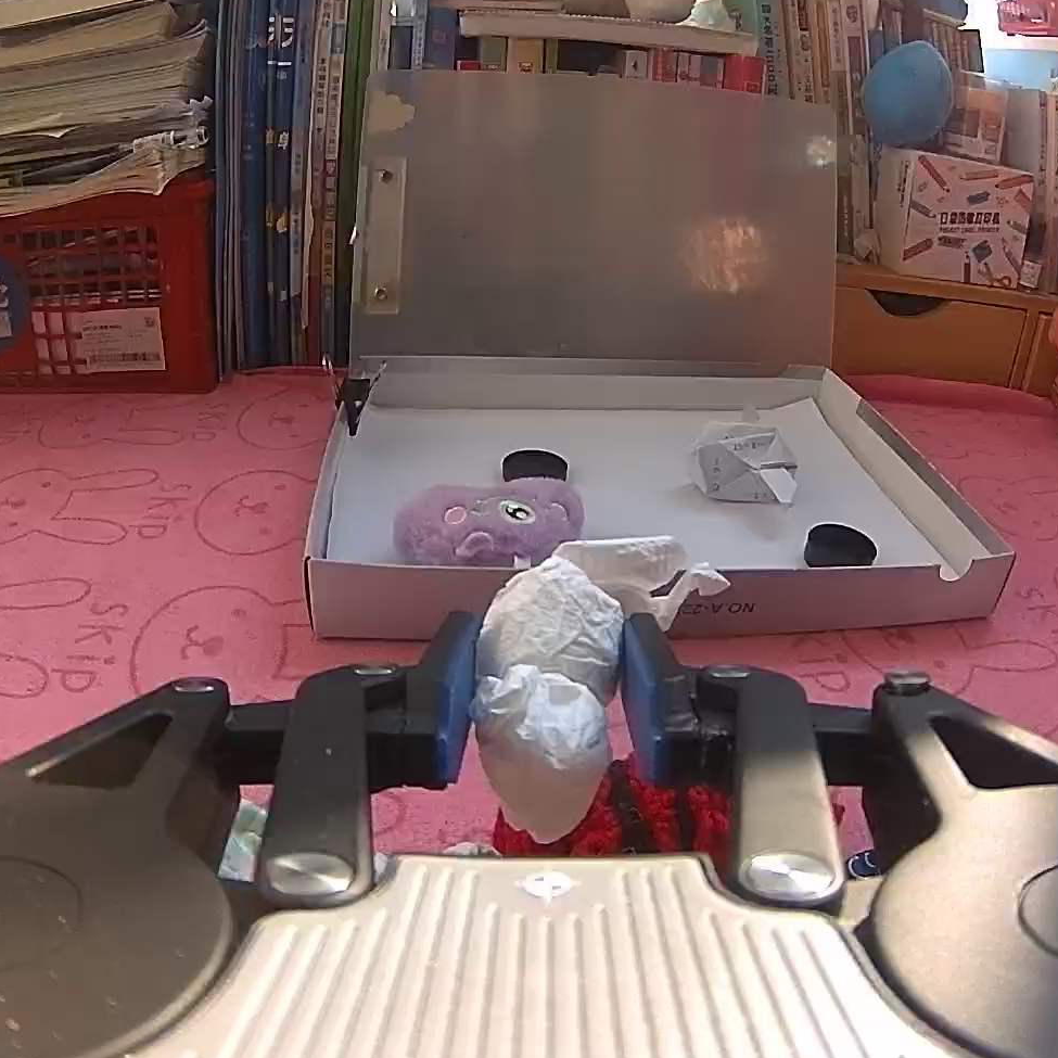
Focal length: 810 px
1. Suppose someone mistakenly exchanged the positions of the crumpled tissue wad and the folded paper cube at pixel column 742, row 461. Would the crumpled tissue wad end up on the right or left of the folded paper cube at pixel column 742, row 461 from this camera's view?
right
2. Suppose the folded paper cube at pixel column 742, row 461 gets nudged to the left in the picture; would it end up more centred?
yes
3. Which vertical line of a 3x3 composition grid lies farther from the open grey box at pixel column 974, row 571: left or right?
left
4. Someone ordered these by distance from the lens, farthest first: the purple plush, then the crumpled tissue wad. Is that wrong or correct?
correct
